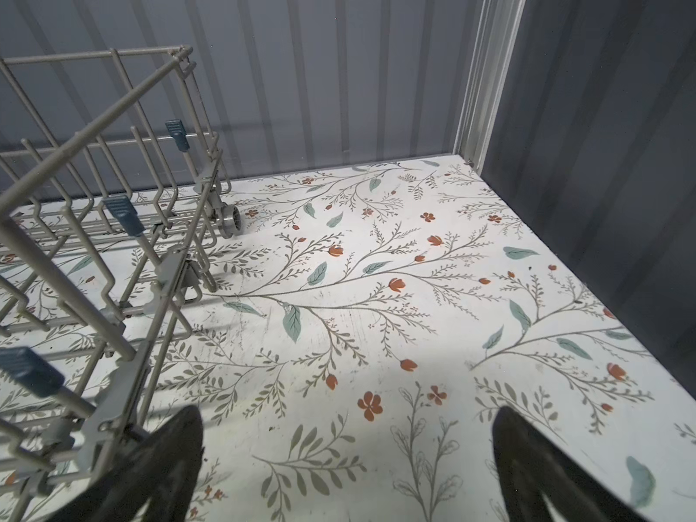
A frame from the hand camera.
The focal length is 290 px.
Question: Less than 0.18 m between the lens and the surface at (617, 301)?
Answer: no

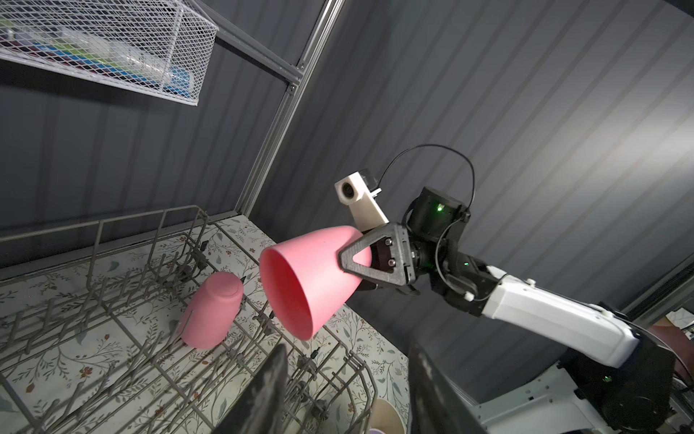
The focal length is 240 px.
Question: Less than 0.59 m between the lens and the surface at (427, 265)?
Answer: yes

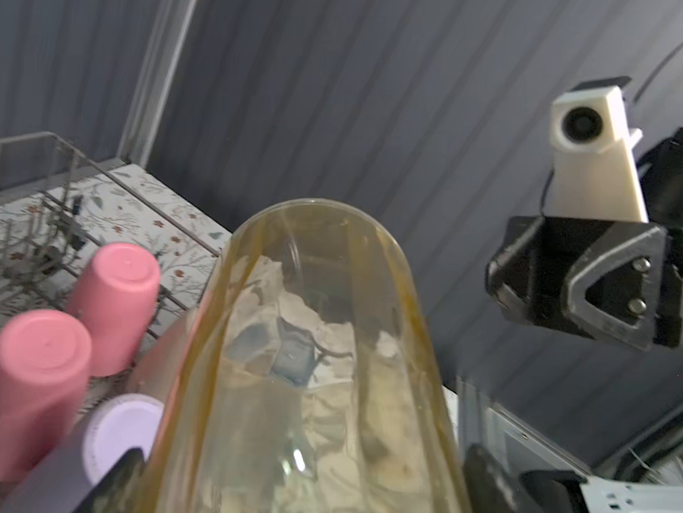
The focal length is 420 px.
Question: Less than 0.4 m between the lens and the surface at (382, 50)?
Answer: no

